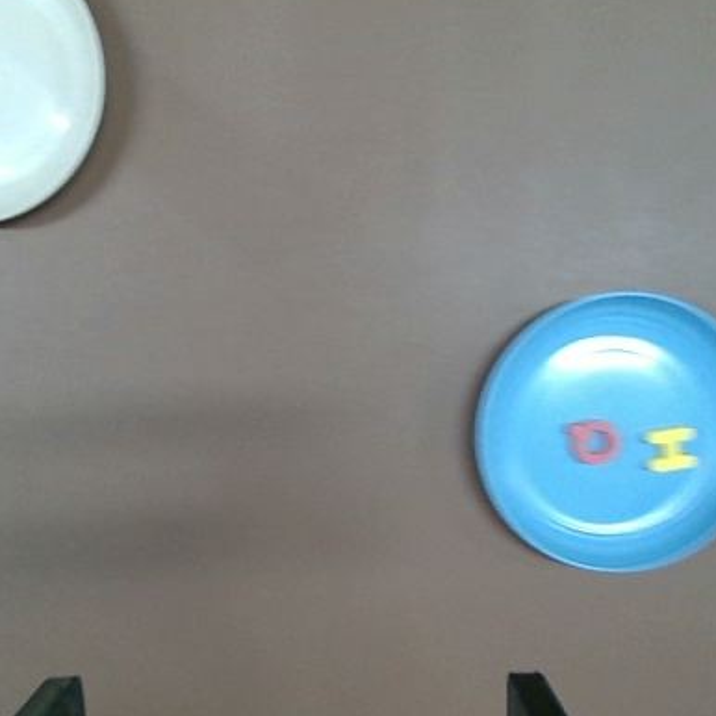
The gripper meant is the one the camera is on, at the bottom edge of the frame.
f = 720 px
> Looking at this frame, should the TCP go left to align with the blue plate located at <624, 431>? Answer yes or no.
no
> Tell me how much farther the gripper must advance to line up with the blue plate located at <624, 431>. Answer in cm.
35.4 cm
